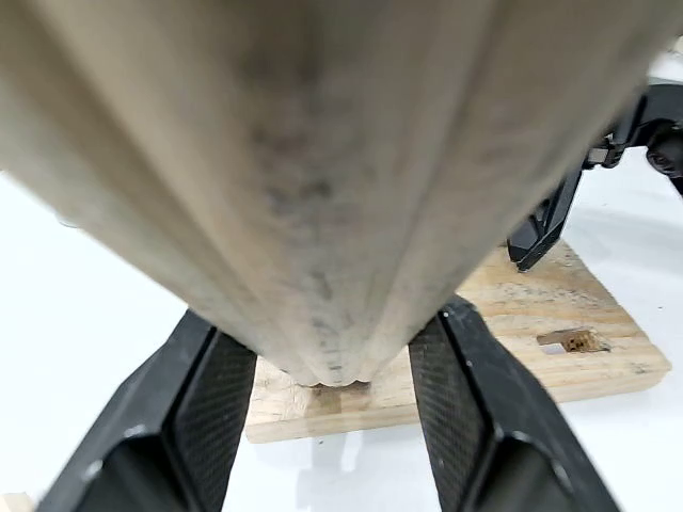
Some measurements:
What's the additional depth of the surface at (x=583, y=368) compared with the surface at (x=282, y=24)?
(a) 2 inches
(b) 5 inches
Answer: (b) 5 inches
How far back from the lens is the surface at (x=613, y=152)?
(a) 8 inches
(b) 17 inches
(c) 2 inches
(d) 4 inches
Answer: (a) 8 inches
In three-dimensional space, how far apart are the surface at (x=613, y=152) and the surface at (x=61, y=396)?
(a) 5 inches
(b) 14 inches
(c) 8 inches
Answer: (b) 14 inches
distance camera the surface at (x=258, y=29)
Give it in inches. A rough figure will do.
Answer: 1 inch
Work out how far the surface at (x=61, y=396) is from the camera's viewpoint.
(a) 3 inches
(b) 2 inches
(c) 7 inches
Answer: (c) 7 inches
